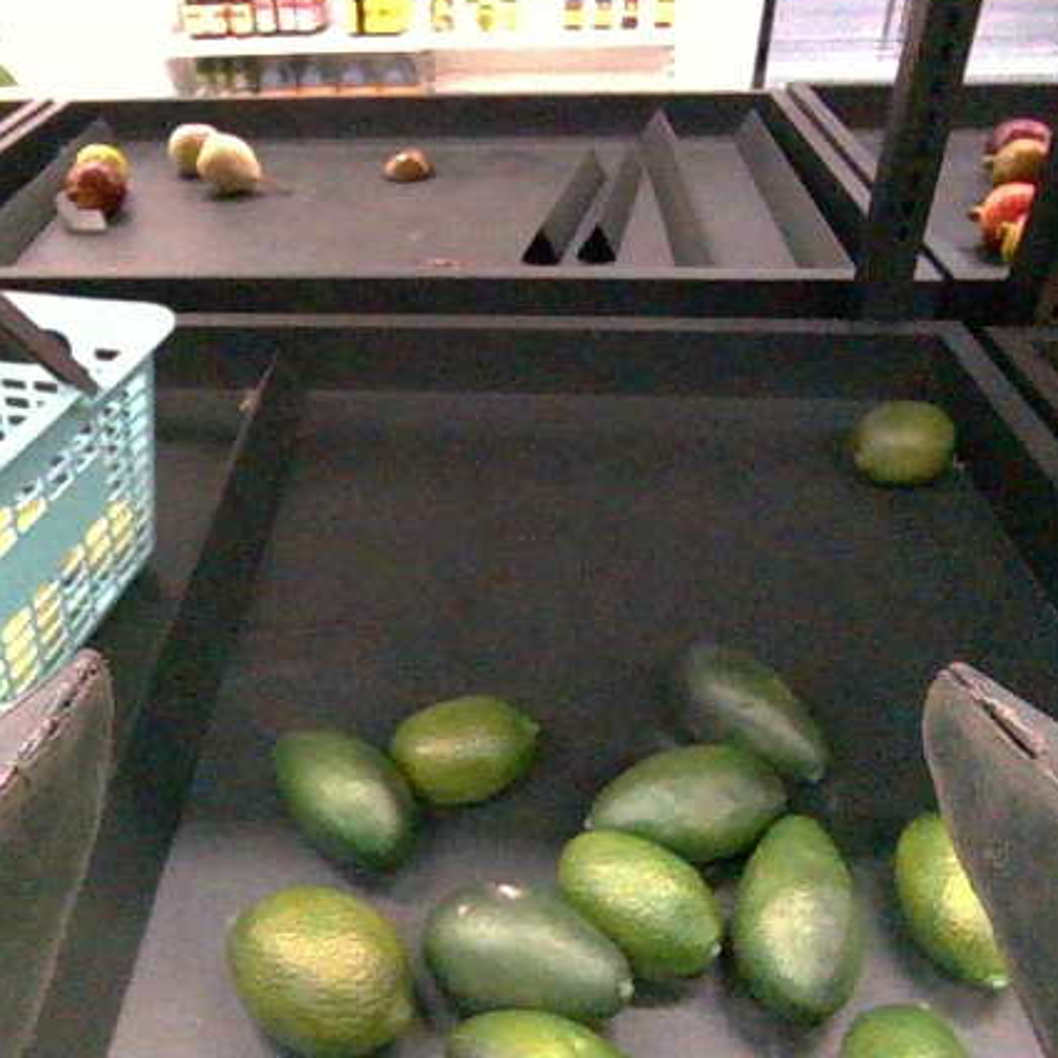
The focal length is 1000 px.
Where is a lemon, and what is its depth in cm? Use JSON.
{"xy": [317, 959], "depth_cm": 43.2}
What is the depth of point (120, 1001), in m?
0.465
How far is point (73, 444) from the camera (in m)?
0.562
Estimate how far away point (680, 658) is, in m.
0.616
